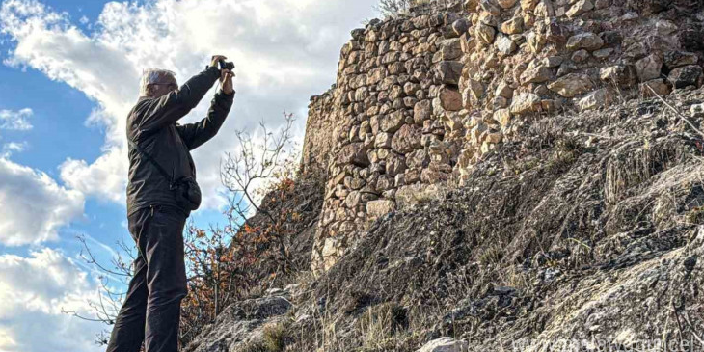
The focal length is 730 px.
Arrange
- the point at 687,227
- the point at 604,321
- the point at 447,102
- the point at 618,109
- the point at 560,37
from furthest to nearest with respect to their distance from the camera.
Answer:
1. the point at 447,102
2. the point at 560,37
3. the point at 618,109
4. the point at 687,227
5. the point at 604,321

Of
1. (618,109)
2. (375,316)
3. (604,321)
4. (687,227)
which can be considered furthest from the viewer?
(618,109)

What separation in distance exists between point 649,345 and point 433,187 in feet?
16.4

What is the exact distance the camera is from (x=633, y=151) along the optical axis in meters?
4.49

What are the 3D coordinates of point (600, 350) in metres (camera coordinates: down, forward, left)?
(0.63, 2.67, -0.90)

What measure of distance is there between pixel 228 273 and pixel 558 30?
14.6 feet

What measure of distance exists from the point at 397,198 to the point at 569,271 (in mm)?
4668

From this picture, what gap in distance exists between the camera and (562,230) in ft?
13.6

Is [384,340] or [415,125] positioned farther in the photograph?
[415,125]

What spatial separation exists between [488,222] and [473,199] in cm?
43

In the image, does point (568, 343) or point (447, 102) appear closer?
point (568, 343)

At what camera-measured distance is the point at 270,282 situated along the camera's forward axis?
8.83 meters

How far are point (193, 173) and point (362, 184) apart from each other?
490cm

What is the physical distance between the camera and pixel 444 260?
4739 millimetres

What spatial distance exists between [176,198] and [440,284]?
1.66m

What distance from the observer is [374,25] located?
992 cm

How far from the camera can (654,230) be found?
3709 mm

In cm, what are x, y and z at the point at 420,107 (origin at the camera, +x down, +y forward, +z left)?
(-82, 875, -83)

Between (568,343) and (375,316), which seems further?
(375,316)

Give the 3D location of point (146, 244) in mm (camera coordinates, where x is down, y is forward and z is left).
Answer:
(383, 4083, 1152)

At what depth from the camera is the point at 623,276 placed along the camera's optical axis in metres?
3.27

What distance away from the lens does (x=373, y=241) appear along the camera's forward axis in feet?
18.5

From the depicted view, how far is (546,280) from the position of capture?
3683mm
